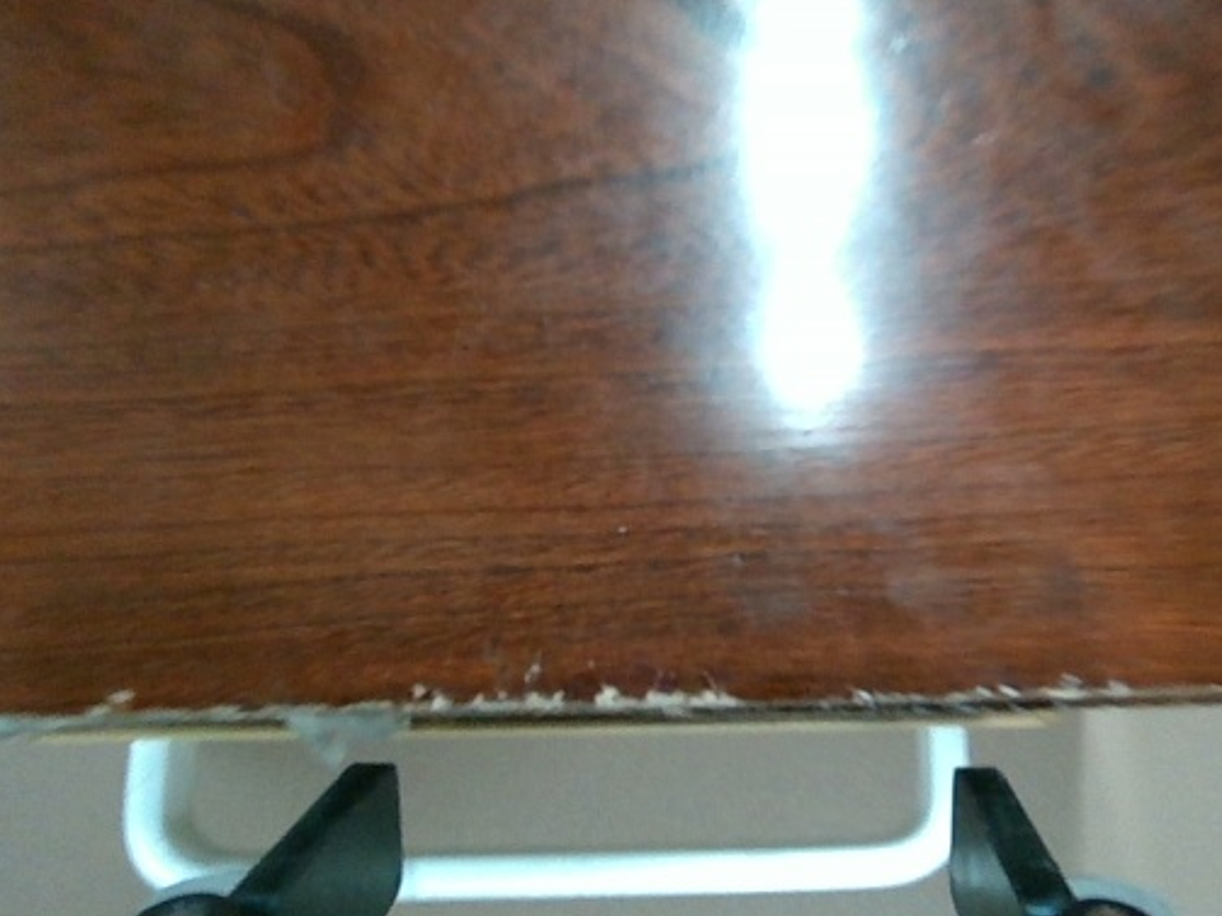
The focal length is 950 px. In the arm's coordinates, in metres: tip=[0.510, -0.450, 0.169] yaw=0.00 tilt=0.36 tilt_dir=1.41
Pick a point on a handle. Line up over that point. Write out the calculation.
Handle: at (168, 851)
Spot straight below the gripper: (679, 769)
Error right in the image ≈ -0.104 m
Error up in the image ≈ -0.009 m
Image right, in the arm's axes = (cos(yaw), sin(yaw)) = (cos(0.00), sin(0.00)) = (1.000, 0.000)
Image up, in the arm's axes = (-sin(yaw), cos(yaw)) = (0.000, 1.000)
Move = error right * image right + error up * image up = -0.104 * (1.000, 0.000) + (-0.009) * (0.000, 1.000) = (-0.104, -0.009) m
Target = tip + move = (0.510, -0.450) + (-0.104, -0.009) = (0.406, -0.459) m
Length of the move = sqrt((-0.104)^2 + (-0.009)^2) = 0.104 m
Lined up already (within 0.02 m)? 0.104 >= 0.02, so no
